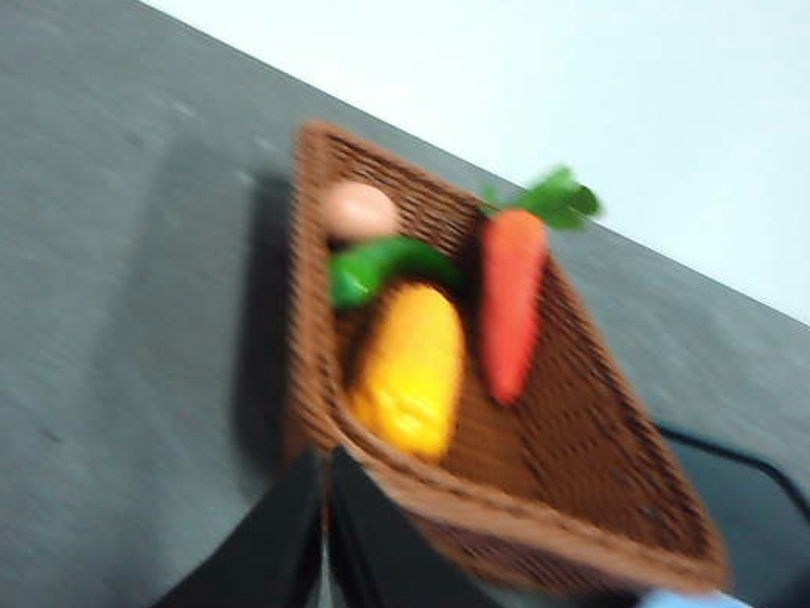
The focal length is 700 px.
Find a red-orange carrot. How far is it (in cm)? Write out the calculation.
Location: (511, 303)
Edge pixels: (479, 303), (537, 307)
Apparent size = sqrt((537 - 479)**2 + (307 - 303)**2) = 58 px
True size ~ 3.4 cm
Distance = focal length * true size / apparent size = 700 * 3.4 / 58 = 41.0 cm
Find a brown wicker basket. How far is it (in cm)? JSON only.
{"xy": [591, 467], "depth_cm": 34.7}
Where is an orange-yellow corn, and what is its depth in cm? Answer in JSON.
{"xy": [411, 366], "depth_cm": 29.4}
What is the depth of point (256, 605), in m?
0.075
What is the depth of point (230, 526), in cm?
26.0
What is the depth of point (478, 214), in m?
0.488
